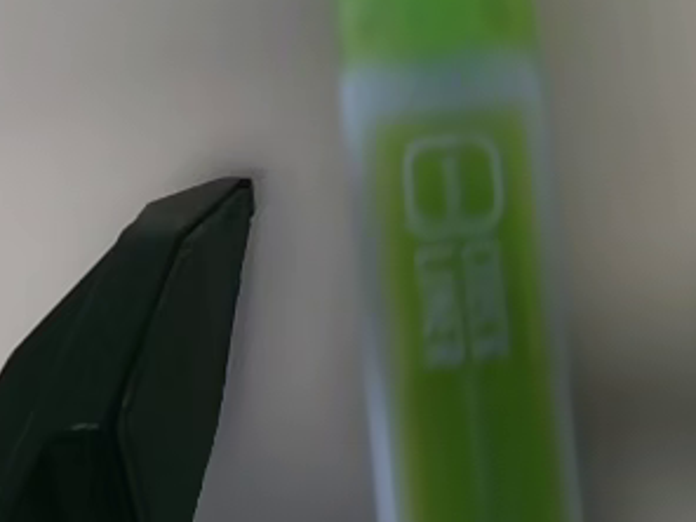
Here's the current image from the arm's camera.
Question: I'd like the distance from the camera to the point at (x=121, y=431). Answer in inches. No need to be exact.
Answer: 3 inches.

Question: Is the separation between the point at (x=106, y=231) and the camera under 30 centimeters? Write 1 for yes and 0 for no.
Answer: 1

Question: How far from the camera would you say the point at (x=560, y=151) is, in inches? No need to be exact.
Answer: 5 inches.

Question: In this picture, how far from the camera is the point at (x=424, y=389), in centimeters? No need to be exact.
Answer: 11 centimeters.

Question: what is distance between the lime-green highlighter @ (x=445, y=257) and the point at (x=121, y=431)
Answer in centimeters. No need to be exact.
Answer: 4 centimeters.

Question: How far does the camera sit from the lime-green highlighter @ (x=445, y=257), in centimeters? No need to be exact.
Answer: 11 centimeters.

